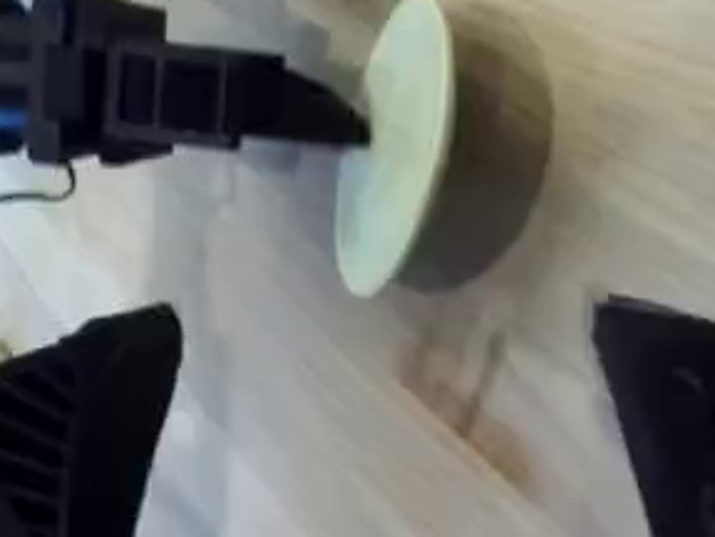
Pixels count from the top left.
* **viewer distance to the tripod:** tripod not visible
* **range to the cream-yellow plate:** 341 millimeters
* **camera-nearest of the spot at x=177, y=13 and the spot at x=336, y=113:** the spot at x=336, y=113
